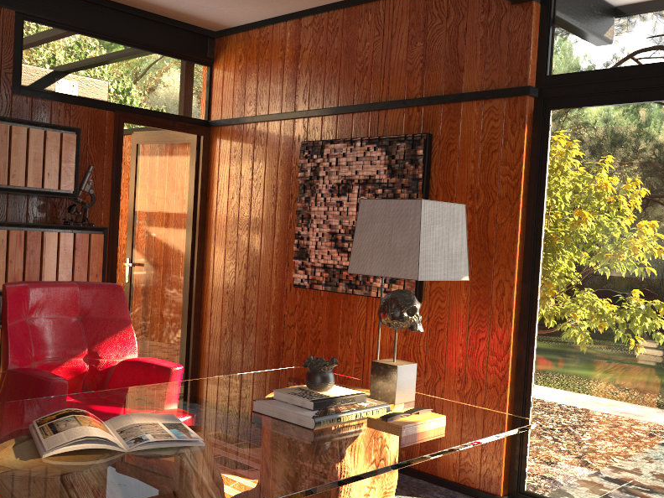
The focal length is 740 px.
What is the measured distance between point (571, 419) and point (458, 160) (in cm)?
134

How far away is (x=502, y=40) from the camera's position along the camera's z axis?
11.9 feet

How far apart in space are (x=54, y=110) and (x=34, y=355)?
1.77 m

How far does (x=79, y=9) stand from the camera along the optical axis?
435 cm

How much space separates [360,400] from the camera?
2473 millimetres

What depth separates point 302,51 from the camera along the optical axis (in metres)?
4.52

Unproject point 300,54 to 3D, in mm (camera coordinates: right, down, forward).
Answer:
(-192, -1179, 4533)

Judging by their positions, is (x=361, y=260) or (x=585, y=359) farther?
(x=585, y=359)

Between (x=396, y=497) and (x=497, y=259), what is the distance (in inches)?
48.6

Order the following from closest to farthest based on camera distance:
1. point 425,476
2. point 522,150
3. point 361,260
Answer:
1. point 361,260
2. point 522,150
3. point 425,476

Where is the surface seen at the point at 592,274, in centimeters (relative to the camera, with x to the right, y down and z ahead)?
(116, 11, 337)

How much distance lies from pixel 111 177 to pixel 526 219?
2.51 meters

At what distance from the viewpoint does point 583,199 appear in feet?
11.2

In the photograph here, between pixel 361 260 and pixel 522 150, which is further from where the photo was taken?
pixel 522 150

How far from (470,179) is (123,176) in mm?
3172

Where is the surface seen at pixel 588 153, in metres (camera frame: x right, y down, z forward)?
(1.15, -0.43, 3.40)

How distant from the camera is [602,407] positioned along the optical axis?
3.32 metres

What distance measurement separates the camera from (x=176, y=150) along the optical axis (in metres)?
5.22

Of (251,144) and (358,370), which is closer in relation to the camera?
(358,370)

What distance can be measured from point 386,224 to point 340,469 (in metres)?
1.00

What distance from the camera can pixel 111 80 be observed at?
14.9ft

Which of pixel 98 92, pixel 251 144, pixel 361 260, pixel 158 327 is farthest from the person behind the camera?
pixel 158 327

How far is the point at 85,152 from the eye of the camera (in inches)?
174
